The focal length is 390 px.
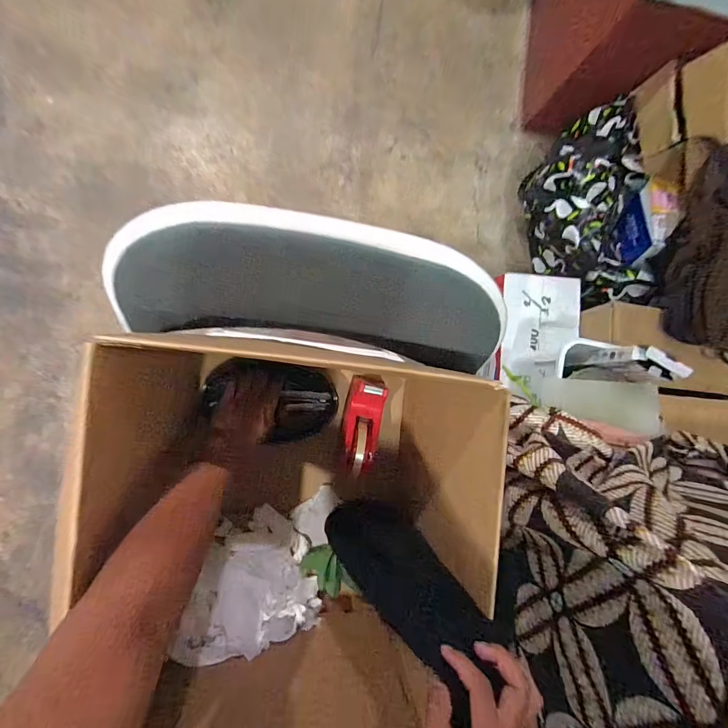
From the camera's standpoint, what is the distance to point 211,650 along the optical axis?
57.4 centimetres

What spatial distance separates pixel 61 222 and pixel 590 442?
1.326 meters

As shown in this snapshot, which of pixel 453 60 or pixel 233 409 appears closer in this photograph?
pixel 233 409

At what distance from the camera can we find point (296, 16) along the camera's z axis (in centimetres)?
117.1

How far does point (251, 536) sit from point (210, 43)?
1343mm

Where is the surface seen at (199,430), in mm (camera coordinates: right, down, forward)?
(-263, 106, 617)

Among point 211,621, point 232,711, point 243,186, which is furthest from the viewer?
point 243,186

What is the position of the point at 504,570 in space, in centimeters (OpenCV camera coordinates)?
(23.8, 35.0, 65.4)

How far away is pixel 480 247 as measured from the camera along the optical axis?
123.4 centimetres

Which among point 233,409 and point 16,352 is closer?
point 233,409

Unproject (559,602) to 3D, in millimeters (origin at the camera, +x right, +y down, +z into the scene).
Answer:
(268, 326, 527)

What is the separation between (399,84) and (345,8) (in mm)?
281

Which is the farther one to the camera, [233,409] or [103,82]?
[103,82]

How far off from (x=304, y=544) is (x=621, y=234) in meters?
1.116

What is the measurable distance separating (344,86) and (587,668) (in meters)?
1.464

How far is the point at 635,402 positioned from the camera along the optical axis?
0.744 meters

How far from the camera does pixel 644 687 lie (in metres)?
0.396

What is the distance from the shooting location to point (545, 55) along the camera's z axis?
1.203m

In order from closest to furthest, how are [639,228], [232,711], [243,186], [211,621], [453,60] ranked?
1. [232,711]
2. [211,621]
3. [639,228]
4. [243,186]
5. [453,60]

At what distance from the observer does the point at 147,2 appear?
1119mm

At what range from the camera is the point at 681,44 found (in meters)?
0.879

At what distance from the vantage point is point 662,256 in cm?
92.6

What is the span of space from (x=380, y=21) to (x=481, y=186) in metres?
0.605
